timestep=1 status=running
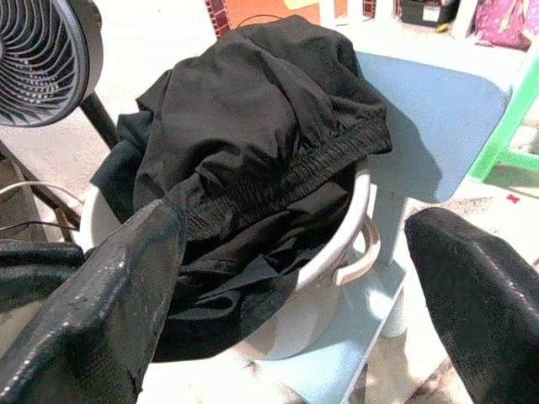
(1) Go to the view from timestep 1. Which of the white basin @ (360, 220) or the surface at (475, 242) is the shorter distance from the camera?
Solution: surface at (475, 242)
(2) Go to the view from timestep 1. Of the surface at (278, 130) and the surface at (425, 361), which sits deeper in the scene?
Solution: surface at (425, 361)
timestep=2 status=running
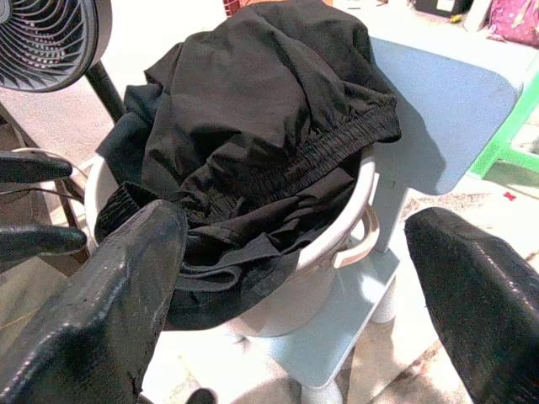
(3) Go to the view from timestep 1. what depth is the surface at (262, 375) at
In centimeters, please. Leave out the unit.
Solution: 77.5
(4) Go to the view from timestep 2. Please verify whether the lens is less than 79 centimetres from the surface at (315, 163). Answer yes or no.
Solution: Yes.
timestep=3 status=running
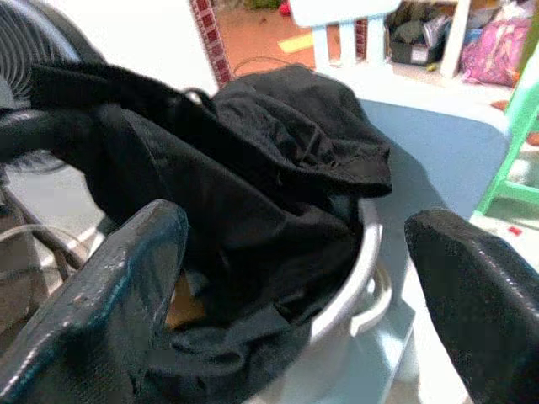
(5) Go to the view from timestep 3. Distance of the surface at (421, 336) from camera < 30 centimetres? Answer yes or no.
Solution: No.
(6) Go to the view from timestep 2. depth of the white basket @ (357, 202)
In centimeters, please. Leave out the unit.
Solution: 31.6
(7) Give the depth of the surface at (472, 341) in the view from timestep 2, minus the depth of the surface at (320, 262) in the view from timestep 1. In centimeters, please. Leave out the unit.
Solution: -21.5
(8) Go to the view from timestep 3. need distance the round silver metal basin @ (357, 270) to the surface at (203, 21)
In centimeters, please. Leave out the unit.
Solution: 105.4
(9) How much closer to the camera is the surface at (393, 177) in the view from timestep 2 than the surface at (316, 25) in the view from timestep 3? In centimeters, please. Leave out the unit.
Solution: 63.8
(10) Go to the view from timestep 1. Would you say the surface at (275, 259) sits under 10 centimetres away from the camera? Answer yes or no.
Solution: No.
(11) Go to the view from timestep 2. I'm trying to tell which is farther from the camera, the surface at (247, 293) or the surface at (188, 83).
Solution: surface at (188, 83)
